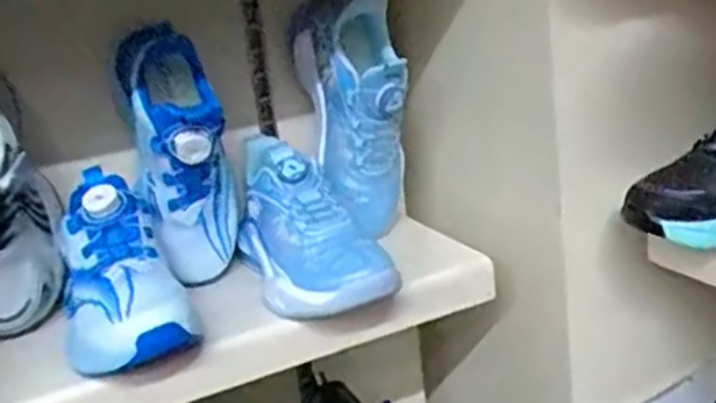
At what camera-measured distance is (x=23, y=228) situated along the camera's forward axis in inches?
25.33

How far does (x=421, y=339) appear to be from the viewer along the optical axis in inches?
36.78

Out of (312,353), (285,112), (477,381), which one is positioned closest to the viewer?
(312,353)

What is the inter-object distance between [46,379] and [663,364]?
1.842 feet

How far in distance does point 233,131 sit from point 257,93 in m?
0.046

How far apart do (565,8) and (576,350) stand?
0.999 ft

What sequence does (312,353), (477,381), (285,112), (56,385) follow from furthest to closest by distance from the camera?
(477,381) > (285,112) > (312,353) > (56,385)

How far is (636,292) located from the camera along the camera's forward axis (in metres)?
0.728

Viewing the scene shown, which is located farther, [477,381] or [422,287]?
[477,381]

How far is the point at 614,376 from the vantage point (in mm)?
744

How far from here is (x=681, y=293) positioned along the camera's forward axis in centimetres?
74.9

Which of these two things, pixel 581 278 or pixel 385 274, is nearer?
pixel 385 274

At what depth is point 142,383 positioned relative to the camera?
596mm

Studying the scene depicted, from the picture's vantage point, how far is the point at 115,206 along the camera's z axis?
2.076 feet

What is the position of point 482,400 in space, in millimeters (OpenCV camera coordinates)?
(146, 234, 917)

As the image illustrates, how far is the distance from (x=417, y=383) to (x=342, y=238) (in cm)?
37.9

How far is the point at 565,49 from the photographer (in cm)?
64.0

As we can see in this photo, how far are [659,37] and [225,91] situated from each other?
40.4 cm

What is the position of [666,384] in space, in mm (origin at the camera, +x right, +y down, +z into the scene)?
(303, 180, 770)

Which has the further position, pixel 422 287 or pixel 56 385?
pixel 422 287

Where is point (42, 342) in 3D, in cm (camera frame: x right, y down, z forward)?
(-25.5, 11.4, 63.4)

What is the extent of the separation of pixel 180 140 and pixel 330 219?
139mm

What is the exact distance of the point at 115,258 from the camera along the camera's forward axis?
611 mm
